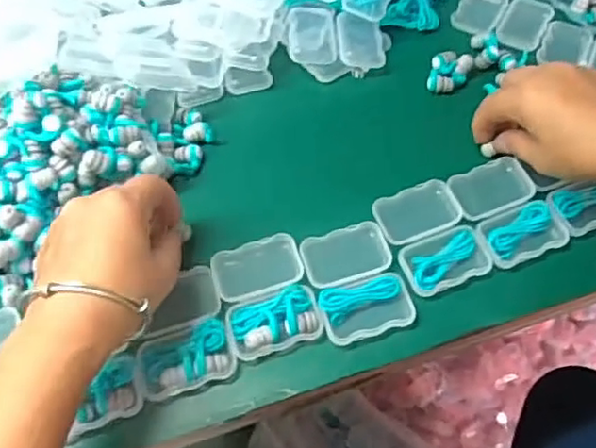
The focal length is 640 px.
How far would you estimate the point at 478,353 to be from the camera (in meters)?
0.98

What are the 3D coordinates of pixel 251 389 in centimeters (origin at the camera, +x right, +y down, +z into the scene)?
(-2.7, 9.8, 38.4)

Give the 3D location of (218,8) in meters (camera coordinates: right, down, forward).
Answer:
(-0.063, -0.172, 0.508)

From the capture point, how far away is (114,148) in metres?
0.43

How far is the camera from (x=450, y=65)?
50.4 cm

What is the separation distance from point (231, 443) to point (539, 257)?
76.6 centimetres

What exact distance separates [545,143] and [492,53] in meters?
0.15

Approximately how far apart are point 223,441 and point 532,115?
2.686 feet

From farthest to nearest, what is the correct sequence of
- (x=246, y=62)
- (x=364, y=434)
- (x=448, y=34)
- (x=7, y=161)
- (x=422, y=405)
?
(x=422, y=405) > (x=364, y=434) > (x=448, y=34) > (x=246, y=62) > (x=7, y=161)

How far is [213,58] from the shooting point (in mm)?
500

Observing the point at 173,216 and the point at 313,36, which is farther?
the point at 313,36

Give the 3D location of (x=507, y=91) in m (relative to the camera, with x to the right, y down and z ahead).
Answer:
(0.136, -0.086, 0.406)

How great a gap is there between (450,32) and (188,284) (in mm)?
315

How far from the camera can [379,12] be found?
51.2cm

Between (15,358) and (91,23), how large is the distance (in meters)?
0.31

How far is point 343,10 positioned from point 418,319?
0.26 meters

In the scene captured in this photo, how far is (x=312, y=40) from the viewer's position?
0.52 meters

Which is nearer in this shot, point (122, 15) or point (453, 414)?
point (122, 15)

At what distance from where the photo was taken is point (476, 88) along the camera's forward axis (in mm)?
506

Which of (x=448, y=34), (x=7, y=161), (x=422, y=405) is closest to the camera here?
(x=7, y=161)

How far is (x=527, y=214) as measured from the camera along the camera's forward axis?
1.394ft

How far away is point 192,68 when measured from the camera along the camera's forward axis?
499 mm

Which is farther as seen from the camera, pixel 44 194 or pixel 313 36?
pixel 313 36
